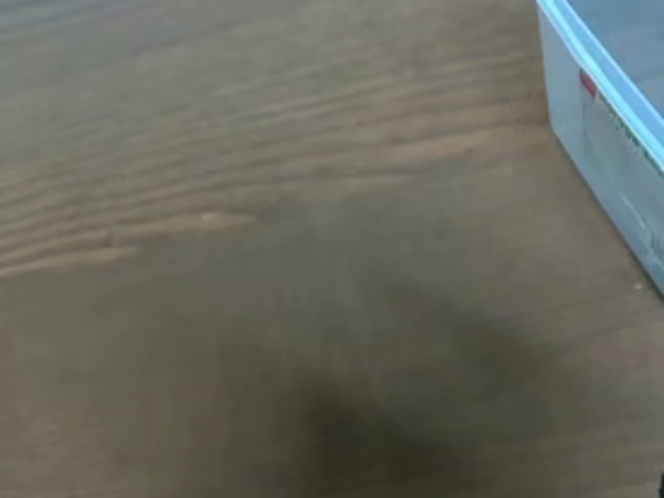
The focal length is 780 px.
Tell which is farther away: point <80, 119> or point <614, 186>.
It would be point <80, 119>.
Where along the depth axis is point <581, 140>, counting from the camera? Give it in cm. Roughly is fine.
It's roughly 32 cm from the lens.
How far does point <309, 342> lie from the point of view of this shot? Give it in cm. Roughly is fine.
Point <309, 342> sits about 33 cm away.
How far back from the lens is point <431, 345>? Give it in cm. Roughly is fine.
Somewhere near 32 cm.
Could you estimate how far point <470, 381> is from the camera? Give it in cm. Roughly is fine.
It's roughly 31 cm from the lens.
